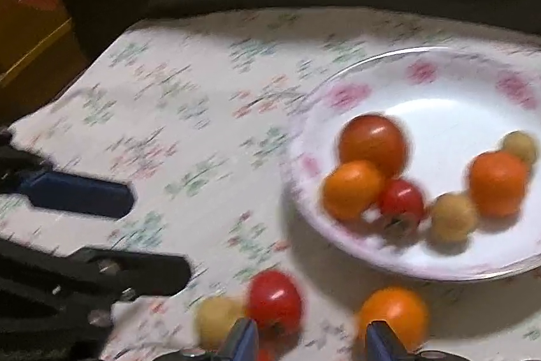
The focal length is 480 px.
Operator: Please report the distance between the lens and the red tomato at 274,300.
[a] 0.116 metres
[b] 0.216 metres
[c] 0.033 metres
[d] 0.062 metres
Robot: b
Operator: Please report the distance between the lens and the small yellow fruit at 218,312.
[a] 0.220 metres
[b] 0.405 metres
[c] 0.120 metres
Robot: a
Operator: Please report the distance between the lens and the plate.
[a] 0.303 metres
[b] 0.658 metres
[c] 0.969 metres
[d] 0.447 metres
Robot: a
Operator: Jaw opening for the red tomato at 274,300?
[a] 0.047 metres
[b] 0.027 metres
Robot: b
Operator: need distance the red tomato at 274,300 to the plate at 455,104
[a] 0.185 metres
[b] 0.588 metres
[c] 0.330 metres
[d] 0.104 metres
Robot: a
